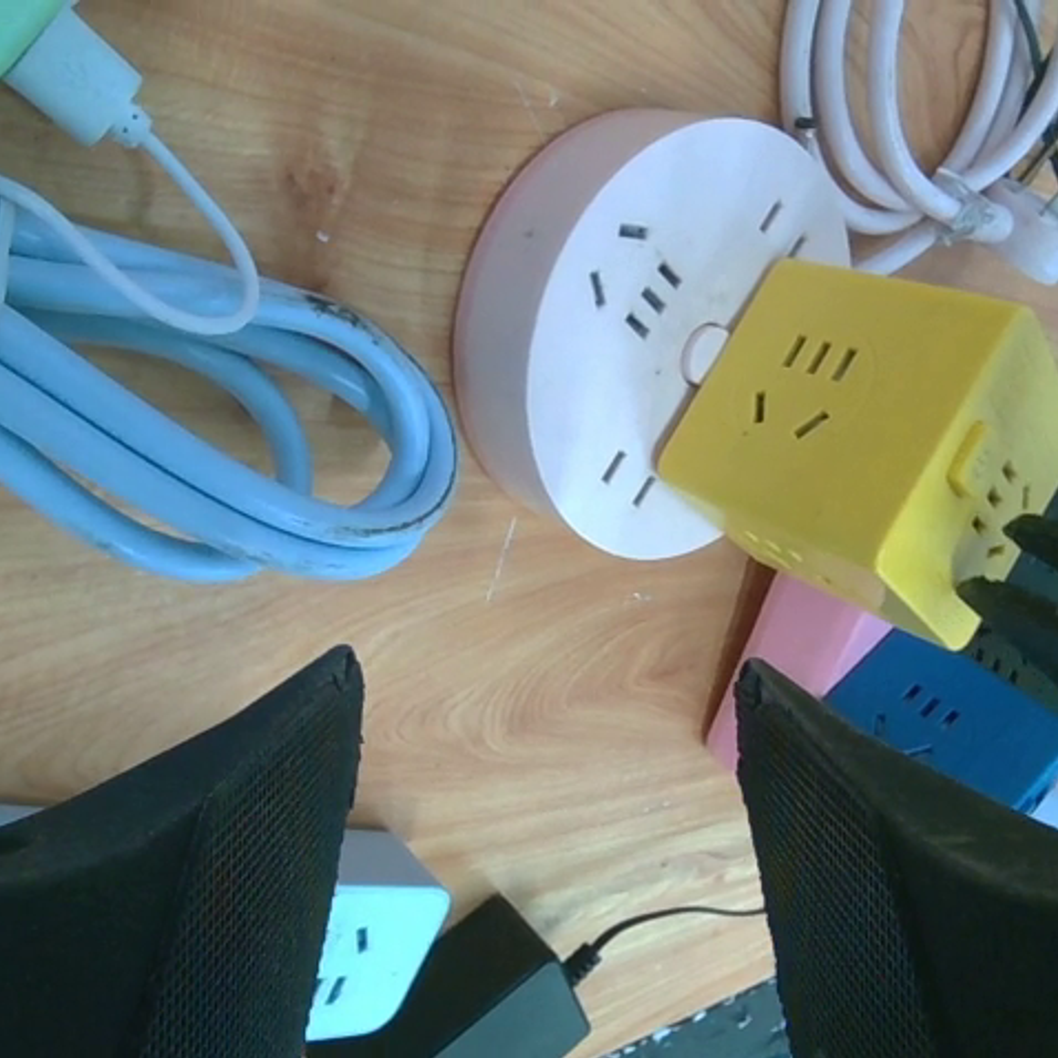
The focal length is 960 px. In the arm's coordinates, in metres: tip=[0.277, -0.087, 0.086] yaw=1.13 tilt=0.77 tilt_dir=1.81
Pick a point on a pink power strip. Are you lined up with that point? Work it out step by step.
Pink power strip: pixel (815, 636)
Going straight down, the gripper lands at: (398, 554)
Gap right in the picture: about 0.136 m
Gap up in the picture: about -0.063 m
Picture right, in the arm's axes = (cos(yaw), sin(yaw)) = (cos(1.13), sin(1.13)) = (0.427, 0.904)
Picture up, in the arm's axes = (-sin(yaw), cos(yaw)) = (-0.904, 0.427)
Move = gap right * picture right + gap up * picture up = 0.136 * (0.427, 0.904) + (-0.063) * (-0.904, 0.427) = (0.115, 0.096) m
New position = tip + move = (0.277, -0.087) + (0.115, 0.096) = (0.392, 0.009) m
Length of the move = sqrt(0.115^2 + 0.096^2) = 0.150 m
Lined up (within 0.02 m)? 0.150 >= 0.02, so no
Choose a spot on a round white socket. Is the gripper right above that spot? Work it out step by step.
Round white socket: pixel (645, 222)
Going straight down, the gripper lands at: (398, 554)
Gap right in the picture: about 0.059 m
Gap up in the picture: about 0.058 m
Picture right, in the arm's axes = (cos(yaw), sin(yaw)) = (cos(1.13), sin(1.13)) = (0.427, 0.904)
Picture up, in the arm's axes = (-sin(yaw), cos(yaw)) = (-0.904, 0.427)
Move = gap right * picture right + gap up * picture up = 0.059 * (0.427, 0.904) + 0.058 * (-0.904, 0.427) = (-0.027, 0.078) m
New position = tip + move = (0.277, -0.087) + (-0.027, 0.078) = (0.250, -0.009) m
Length of the move = sqrt((-0.027)^2 + 0.078^2) = 0.083 m
Lined up (within 0.02 m)? 0.083 >= 0.02, so no
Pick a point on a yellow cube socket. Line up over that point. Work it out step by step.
Yellow cube socket: pixel (873, 437)
Going straight down, the gripper lands at: (398, 554)
Gap right in the picture: about 0.079 m
Gap up in the picture: about 0.022 m
Picture right, in the arm's axes = (cos(yaw), sin(yaw)) = (cos(1.13), sin(1.13)) = (0.427, 0.904)
Picture up, in the arm's axes = (-sin(yaw), cos(yaw)) = (-0.904, 0.427)
Move = gap right * picture right + gap up * picture up = 0.079 * (0.427, 0.904) + 0.022 * (-0.904, 0.427) = (0.014, 0.081) m
New position = tip + move = (0.277, -0.087) + (0.014, 0.081) = (0.291, -0.006) m
Length of the move = sqrt(0.014^2 + 0.081^2) = 0.082 m
Lined up already (within 0.02 m)? 0.082 >= 0.02, so no
